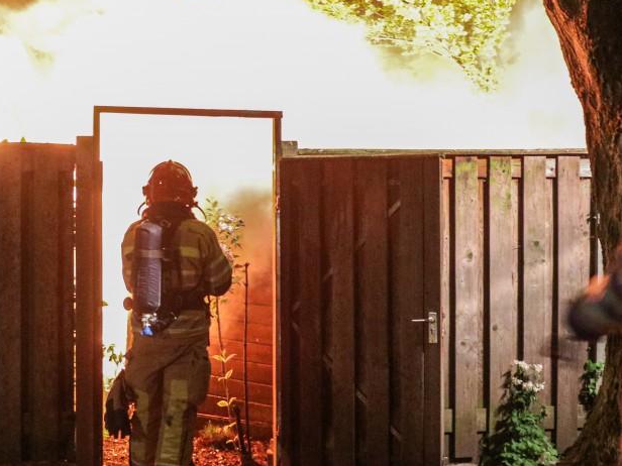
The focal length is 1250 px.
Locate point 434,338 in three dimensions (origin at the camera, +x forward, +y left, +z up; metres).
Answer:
(7.94, -0.77, -0.66)

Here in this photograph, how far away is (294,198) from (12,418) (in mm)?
2348

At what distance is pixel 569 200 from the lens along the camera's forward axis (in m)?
8.94

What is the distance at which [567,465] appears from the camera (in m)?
6.75

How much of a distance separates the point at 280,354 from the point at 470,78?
13935 mm

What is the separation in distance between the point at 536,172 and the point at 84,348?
3373mm

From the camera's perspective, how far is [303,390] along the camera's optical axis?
28.0ft

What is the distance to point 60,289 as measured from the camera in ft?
25.8

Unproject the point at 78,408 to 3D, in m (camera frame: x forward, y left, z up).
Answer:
(7.84, 1.47, -1.10)

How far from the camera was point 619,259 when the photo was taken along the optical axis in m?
3.98

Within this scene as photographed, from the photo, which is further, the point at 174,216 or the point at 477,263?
the point at 477,263

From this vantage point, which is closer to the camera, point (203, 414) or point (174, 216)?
point (174, 216)

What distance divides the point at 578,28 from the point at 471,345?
288 centimetres

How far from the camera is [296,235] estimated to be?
851 cm

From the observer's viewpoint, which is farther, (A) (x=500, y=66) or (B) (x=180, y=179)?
(A) (x=500, y=66)

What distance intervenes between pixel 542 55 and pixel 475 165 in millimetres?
13895

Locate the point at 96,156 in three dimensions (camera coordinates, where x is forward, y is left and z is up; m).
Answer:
(7.90, 1.37, 0.49)

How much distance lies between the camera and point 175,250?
730cm

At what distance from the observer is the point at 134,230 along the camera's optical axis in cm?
727

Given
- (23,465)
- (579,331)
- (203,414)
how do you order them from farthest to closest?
1. (203,414)
2. (23,465)
3. (579,331)

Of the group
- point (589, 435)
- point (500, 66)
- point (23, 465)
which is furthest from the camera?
point (500, 66)

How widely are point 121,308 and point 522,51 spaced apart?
1319cm

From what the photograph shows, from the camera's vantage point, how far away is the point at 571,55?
6.70 m
